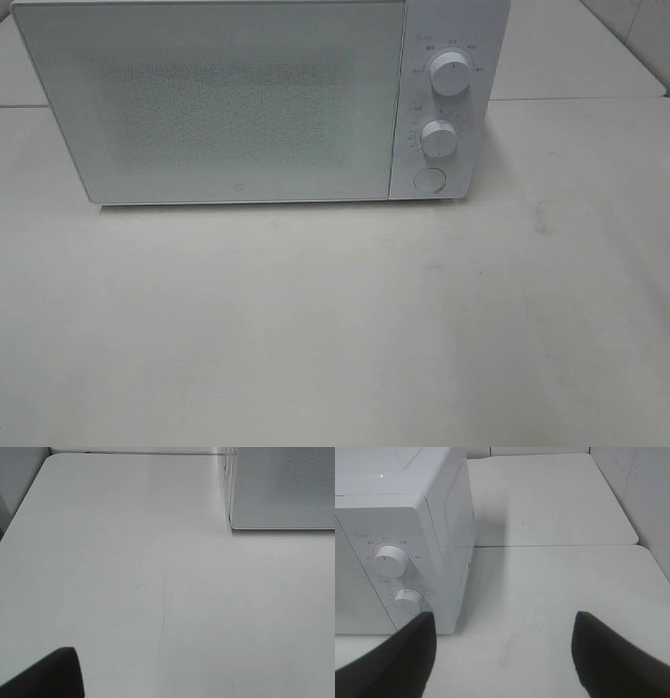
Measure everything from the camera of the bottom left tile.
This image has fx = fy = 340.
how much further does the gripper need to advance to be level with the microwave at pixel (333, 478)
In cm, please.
39.2 cm
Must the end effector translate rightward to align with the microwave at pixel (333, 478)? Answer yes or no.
yes
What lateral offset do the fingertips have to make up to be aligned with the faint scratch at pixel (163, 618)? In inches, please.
2.6 in to the left
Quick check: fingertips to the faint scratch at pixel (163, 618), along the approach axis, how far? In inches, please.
11.4 in
